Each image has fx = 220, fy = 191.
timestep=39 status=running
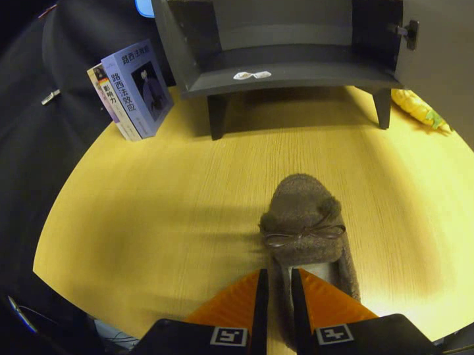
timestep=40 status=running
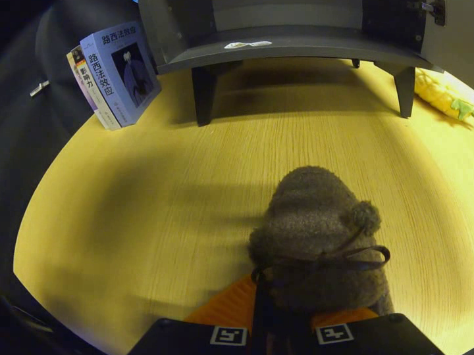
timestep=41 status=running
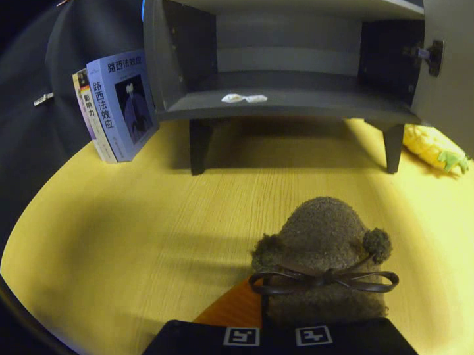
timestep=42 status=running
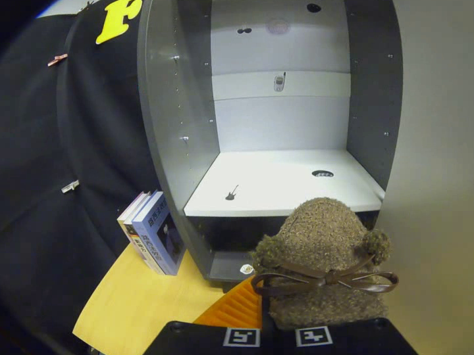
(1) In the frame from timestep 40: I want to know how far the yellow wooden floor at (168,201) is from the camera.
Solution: Approximately 10.7 cm.
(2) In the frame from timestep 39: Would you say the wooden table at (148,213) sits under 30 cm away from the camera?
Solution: Yes
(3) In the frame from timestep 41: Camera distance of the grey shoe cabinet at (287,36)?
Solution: The camera is 16.9 cm from the grey shoe cabinet at (287,36).
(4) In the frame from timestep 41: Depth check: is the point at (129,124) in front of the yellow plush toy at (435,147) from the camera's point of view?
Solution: No
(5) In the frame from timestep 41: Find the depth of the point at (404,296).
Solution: It's about 6.2 cm away.
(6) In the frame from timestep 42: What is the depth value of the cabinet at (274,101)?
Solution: Its depth is about 50.9 cm.
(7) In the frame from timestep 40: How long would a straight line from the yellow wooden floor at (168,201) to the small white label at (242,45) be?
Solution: Looks like 10.0 cm.
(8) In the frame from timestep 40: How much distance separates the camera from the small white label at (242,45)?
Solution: Close to 9.3 cm.
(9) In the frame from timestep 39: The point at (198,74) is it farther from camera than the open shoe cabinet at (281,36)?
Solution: No
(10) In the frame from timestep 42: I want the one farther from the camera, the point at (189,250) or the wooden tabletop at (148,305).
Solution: Looks like the wooden tabletop at (148,305).
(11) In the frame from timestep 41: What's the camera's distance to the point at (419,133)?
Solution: I'd estimate 12.3 cm.
